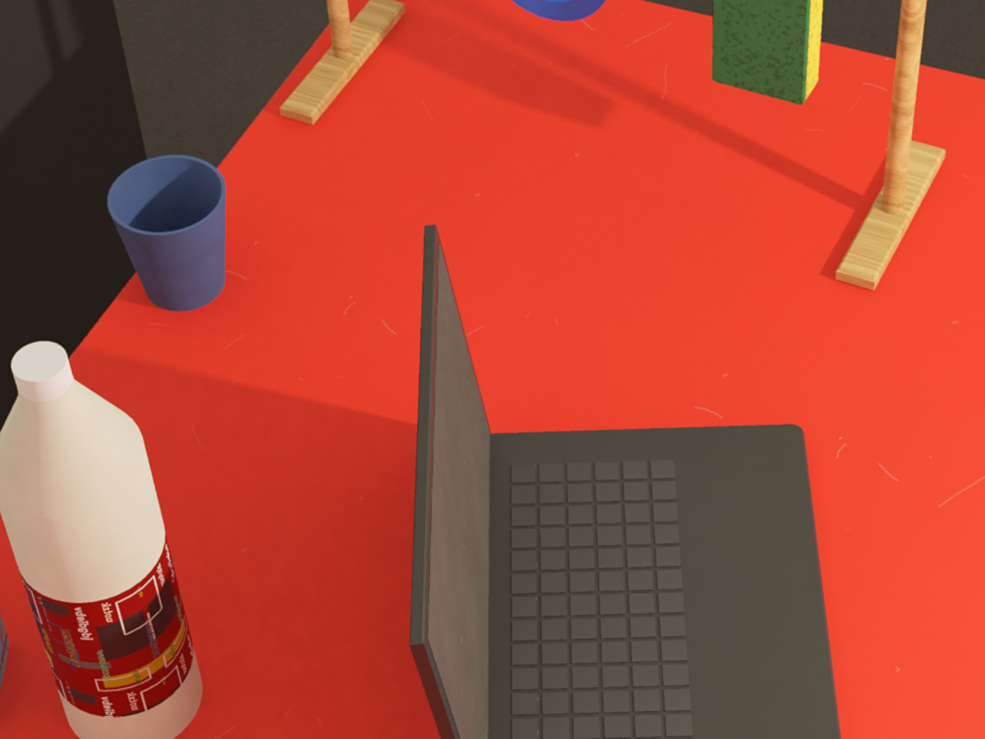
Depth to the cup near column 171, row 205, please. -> 1.70 m.
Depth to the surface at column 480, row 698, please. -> 1.39 m.
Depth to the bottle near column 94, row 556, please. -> 1.29 m.
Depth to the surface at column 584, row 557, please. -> 1.50 m.
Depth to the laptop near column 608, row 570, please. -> 1.49 m.
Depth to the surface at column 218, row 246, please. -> 1.67 m.
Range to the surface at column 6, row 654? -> 1.48 m.
